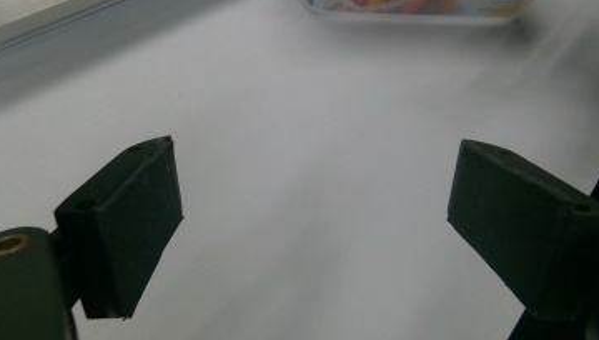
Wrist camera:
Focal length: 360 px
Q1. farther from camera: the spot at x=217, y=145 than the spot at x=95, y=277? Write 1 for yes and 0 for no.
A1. 1

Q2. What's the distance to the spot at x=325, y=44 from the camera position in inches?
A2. 10.3

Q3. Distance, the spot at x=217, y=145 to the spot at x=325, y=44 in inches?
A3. 4.6

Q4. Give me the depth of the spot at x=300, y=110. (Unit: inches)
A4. 8.8

